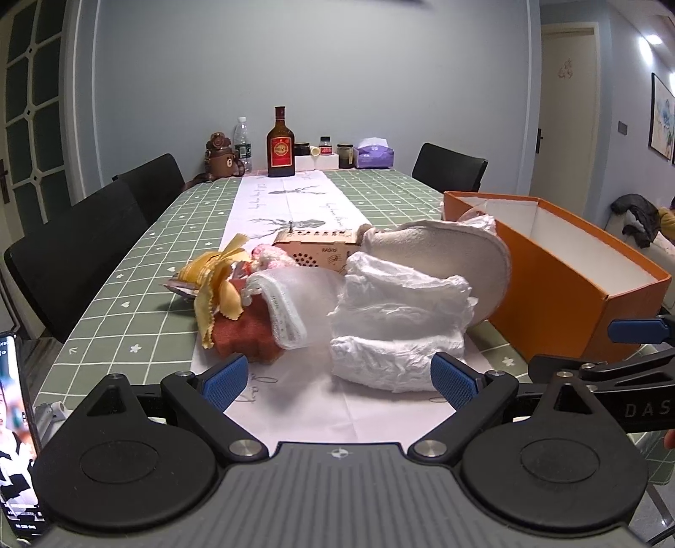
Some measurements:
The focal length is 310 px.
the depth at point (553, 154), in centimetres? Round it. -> 214
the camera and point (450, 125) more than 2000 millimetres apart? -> no
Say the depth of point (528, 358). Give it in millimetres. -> 282
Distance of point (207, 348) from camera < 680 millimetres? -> yes
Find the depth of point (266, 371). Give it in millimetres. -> 282
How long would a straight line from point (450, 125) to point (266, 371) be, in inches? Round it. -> 54
